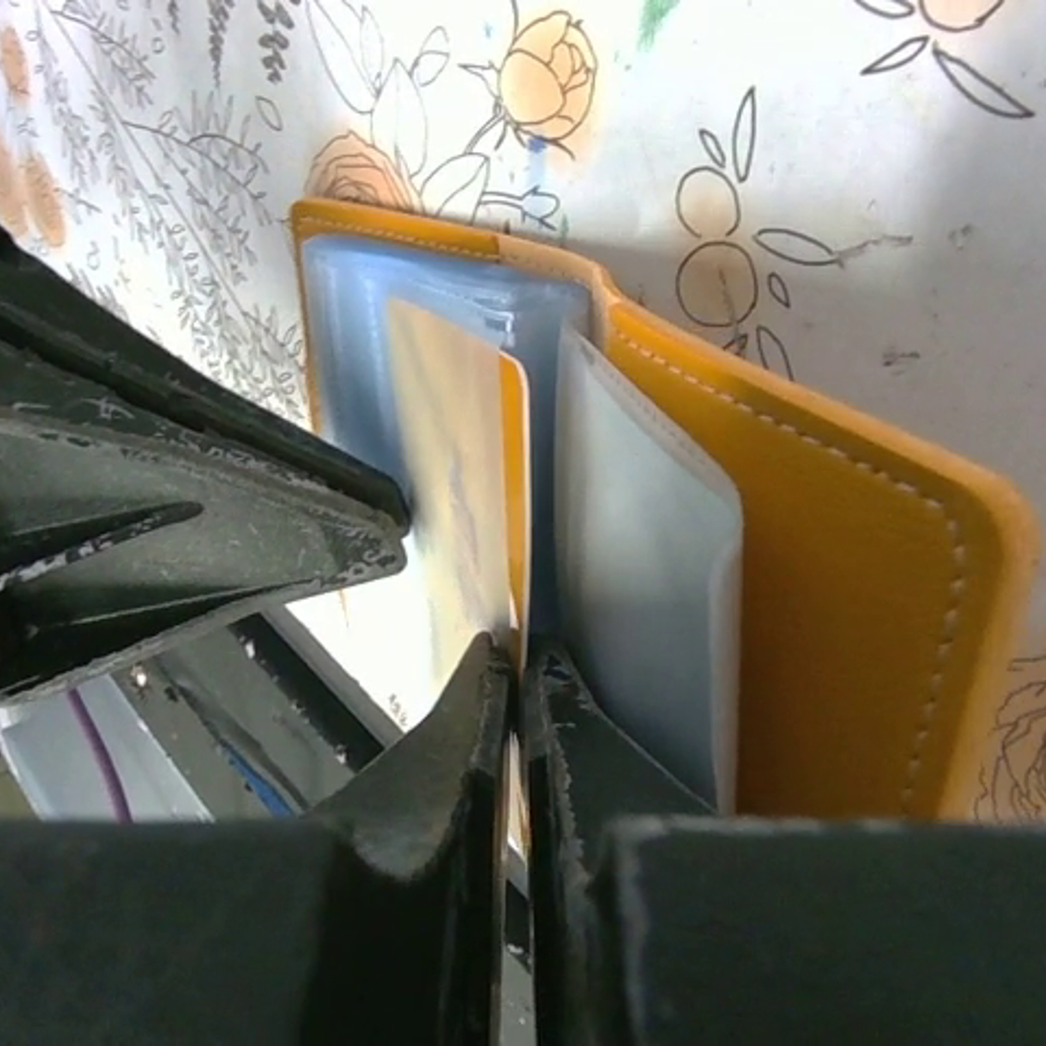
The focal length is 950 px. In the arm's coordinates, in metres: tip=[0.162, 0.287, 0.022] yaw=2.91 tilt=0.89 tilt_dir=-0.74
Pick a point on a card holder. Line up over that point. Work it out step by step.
Card holder: pixel (885, 532)
Spot straight below the gripper: (598, 608)
Offset right in the image ≈ 0.052 m
Offset up in the image ≈ 0.039 m
Image right, in the arm's axes = (cos(yaw), sin(yaw)) = (cos(2.91), sin(2.91)) = (-0.973, 0.230)
Image up, in the arm's axes = (-sin(yaw), cos(yaw)) = (-0.230, -0.973)
Move = offset right · image right + offset up · image up = 0.052 · (-0.973, 0.230) + 0.039 · (-0.230, -0.973) = (-0.060, -0.026) m
New position = tip + move = (0.162, 0.287) + (-0.060, -0.026) = (0.102, 0.261) m
Length of the move = √((-0.060)² + (-0.026)²) = 0.065 m
Lined up before the move (within 0.02 m)? 0.065 ≥ 0.02, so no
